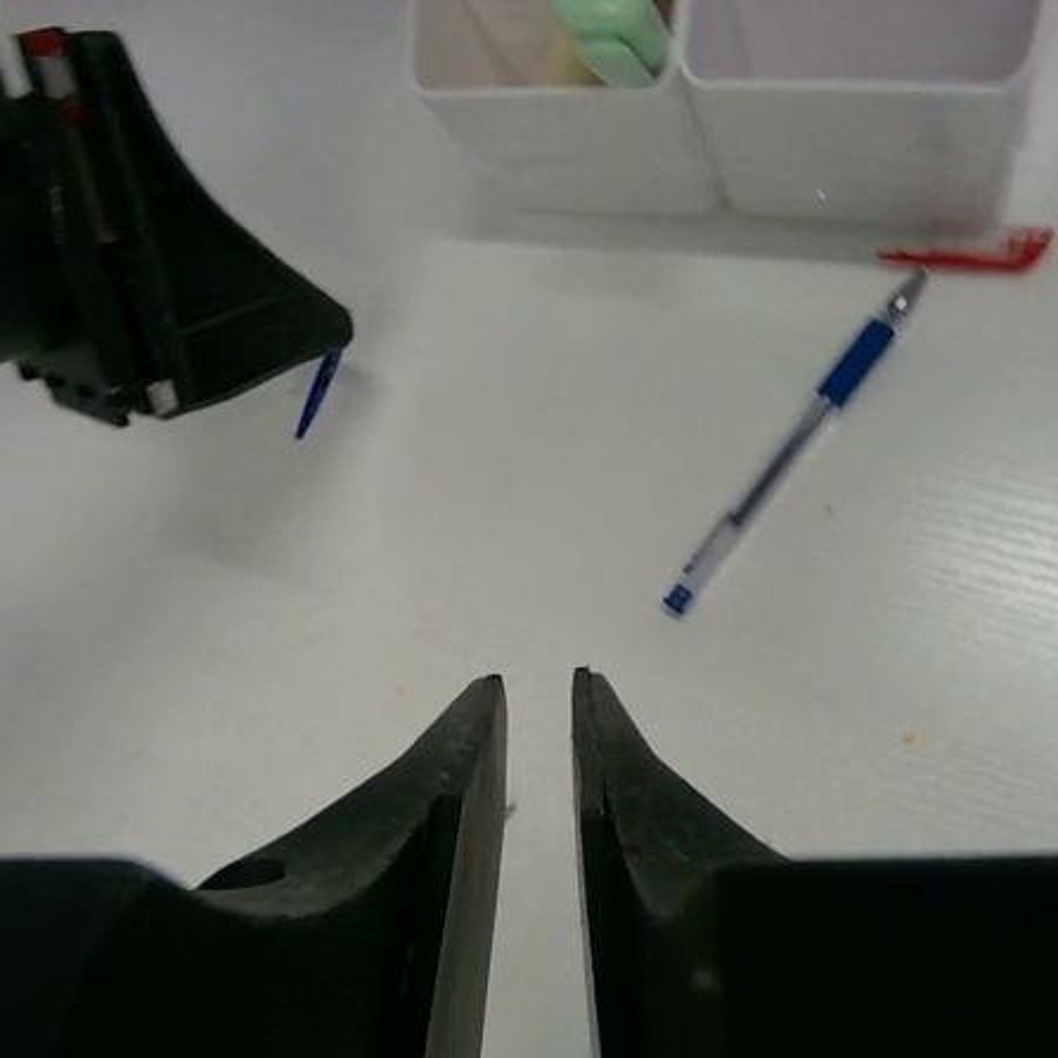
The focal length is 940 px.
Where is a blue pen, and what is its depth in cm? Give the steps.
Position in the image: (879, 332)
Edges: (667, 611), (927, 270)
Size in the image = sqrt((927 - 667)**2 + (611 - 270)**2) = 429 px
Actual size ~ 13.9 cm
Distance = focal length * actual size / size in the image = 940 * 13.9 / 429 = 30.5 cm
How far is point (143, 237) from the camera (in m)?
0.250
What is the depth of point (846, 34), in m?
0.318
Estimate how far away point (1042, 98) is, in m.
0.300
